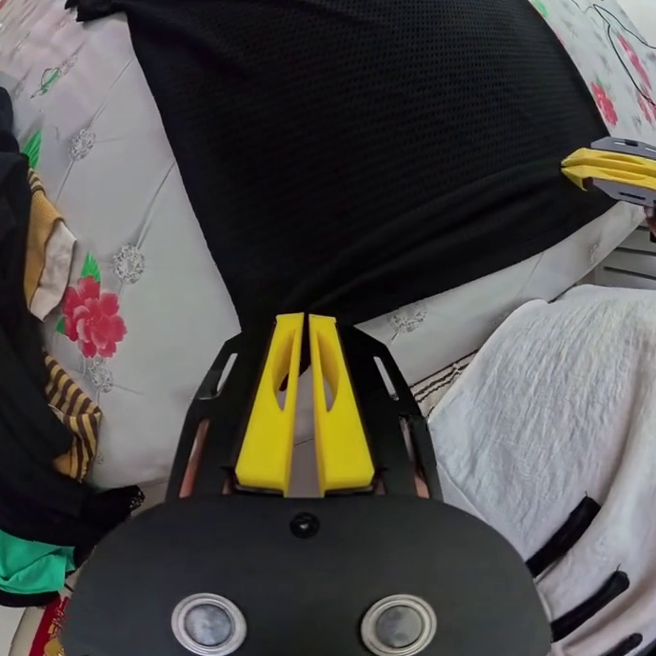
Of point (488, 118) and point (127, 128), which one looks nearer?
point (127, 128)

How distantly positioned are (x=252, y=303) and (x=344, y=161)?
143 mm

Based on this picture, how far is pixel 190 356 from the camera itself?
230mm

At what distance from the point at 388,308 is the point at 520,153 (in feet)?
0.761

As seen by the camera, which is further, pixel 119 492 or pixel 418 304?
pixel 119 492

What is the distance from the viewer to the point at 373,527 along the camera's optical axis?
1.86 inches

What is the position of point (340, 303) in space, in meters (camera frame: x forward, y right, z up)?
(0.226, 0.010, 0.021)

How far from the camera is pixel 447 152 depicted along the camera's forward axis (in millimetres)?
204

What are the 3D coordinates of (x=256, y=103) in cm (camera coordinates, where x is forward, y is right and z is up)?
(17.3, -5.8, 19.1)

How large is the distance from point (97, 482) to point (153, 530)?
1.420 ft

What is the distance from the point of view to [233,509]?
48 mm

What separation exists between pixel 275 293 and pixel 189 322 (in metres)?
0.084

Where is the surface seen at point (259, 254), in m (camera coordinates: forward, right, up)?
(0.210, -0.056, 0.060)

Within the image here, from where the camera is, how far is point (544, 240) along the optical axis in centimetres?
23.7

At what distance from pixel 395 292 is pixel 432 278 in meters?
0.039

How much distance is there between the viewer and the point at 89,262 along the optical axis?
194mm

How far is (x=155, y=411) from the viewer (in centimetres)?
24.1

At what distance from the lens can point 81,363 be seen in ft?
0.715

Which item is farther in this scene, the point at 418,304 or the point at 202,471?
the point at 418,304

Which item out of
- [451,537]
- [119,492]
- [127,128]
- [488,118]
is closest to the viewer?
[451,537]

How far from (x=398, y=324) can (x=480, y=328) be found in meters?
0.098

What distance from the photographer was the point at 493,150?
0.206 m

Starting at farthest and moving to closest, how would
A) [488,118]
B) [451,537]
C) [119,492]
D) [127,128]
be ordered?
[119,492] > [488,118] > [127,128] > [451,537]
